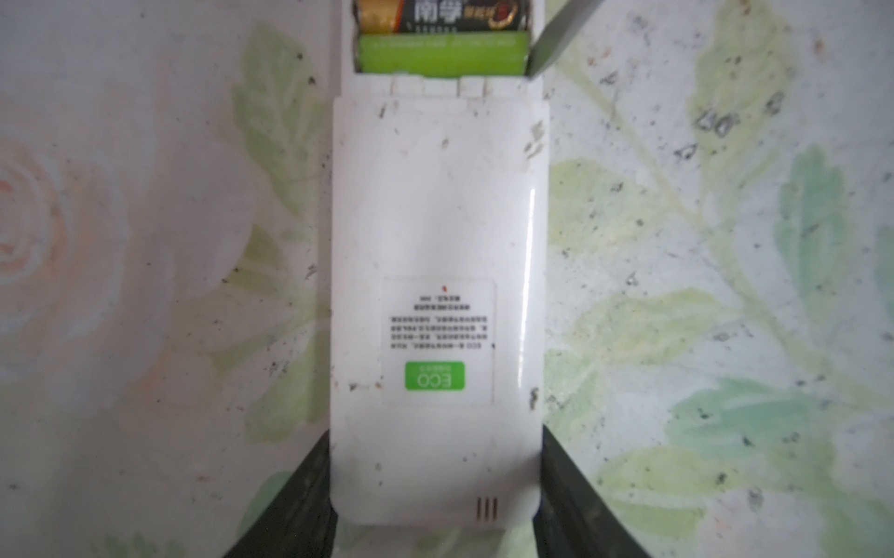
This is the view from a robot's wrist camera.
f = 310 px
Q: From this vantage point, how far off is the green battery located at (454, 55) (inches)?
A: 3 in
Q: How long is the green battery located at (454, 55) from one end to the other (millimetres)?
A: 43 mm
